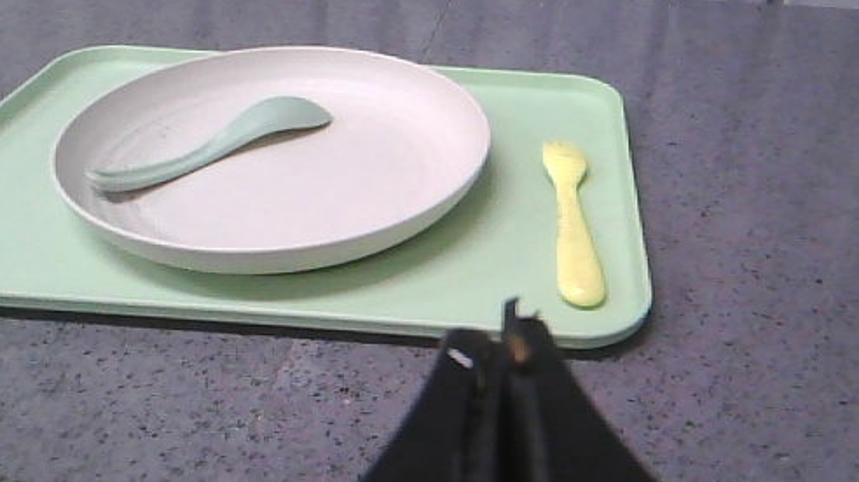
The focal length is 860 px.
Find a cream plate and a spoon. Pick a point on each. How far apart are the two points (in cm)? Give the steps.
Cream plate: pixel (341, 192), depth ≈ 46.1 cm
Spoon: pixel (280, 114), depth ≈ 50.8 cm
Gap across the image ≈ 6.2 cm
Depth gap = 50.8 − 46.1 = 4.7 cm
Total distance = √(gap across the image² + depth gap²) = √(6.2² + 4.7²) = 7.8 cm
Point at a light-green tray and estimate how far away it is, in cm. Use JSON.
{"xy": [7, 245], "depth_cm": 41.8}
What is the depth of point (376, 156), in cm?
49.5
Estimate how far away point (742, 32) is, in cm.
71.7
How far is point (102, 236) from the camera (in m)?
0.395
